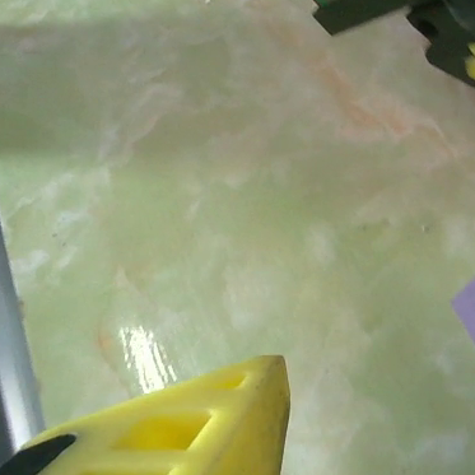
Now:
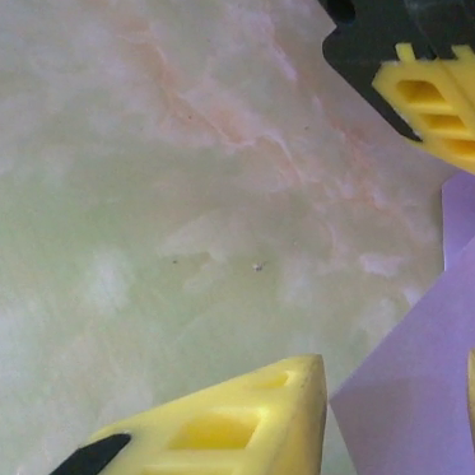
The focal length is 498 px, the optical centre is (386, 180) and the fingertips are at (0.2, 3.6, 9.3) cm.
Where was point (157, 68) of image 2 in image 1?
[336, 85]
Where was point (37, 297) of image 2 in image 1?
[281, 257]
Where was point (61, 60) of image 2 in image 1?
[275, 93]
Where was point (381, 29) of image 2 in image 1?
[456, 39]
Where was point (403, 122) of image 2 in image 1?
out of view
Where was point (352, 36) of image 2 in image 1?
[441, 46]
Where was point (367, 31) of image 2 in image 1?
[449, 41]
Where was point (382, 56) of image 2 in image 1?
[464, 56]
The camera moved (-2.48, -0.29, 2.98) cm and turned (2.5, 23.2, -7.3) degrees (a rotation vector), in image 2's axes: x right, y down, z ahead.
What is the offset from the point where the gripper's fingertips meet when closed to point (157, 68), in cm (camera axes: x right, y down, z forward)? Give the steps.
Match in image 1: (336, 85)
Lens distortion: small, but the parallax is too slight for a reliable depth
Estimated depth ≈ 16.7 cm
Right of the camera = (x − centre x) × depth ÷ focal length = (157 − 386) × 16.7 ÷ 498 = -7.7 cm
Down from the camera = (y − centre y) × depth ÷ focal length = (68 − 180) × 16.7 ÷ 498 = -3.8 cm
Offset = (right, down, depth) − fingertips = (-7.7, -3.8, 16.7) − (0.2, 3.6, 9.3) = (-7.9, -7.4, 7.4) cm
Between the fingers? no
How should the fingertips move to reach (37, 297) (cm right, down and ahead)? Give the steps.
Match in image 1: (281, 257)
Lens distortion: small
Corrected for the turn = (281, 257) rotated by (-2.5, -23.2, 7.3) degrees = (21, 266)
Disparity in y = 266 − 297 = -31 px
Pixels from centre = 266 − 180 = 86 px
Depth = (focal length × move down − pixels from centre × move ahead) ÷ disparity = (498 × (-0.29) − 86 × 2.98) ÷ (-31) = (-144.42 − 256.28) ÷ (-31) = -400.7 ÷ (-31) = 12.9 cm
Right of the camera ≈ -9.2 cm
Down from the camera ≈ 3.1 cm
Offset = (right, down, depth) − fingertips = (-9.2, 3.1, 12.9) − (0.2, 3.6, 9.3) = (-9.4, -0.5, 3.6) cm
Between the fingers? no
